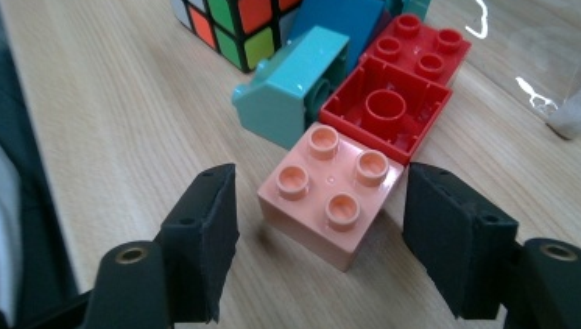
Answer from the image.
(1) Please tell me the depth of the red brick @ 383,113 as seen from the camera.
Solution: Relative to the camera, the red brick @ 383,113 sits at a depth of 116 millimetres.
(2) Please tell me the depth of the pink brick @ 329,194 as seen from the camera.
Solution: Relative to the camera, the pink brick @ 329,194 sits at a depth of 97 millimetres.
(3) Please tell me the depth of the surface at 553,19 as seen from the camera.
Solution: Relative to the camera, the surface at 553,19 sits at a depth of 159 millimetres.
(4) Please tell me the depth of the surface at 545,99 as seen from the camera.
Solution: Relative to the camera, the surface at 545,99 sits at a depth of 135 millimetres.
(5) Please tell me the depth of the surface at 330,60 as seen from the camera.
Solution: Relative to the camera, the surface at 330,60 sits at a depth of 107 millimetres.
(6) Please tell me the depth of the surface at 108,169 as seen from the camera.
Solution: Relative to the camera, the surface at 108,169 sits at a depth of 126 millimetres.
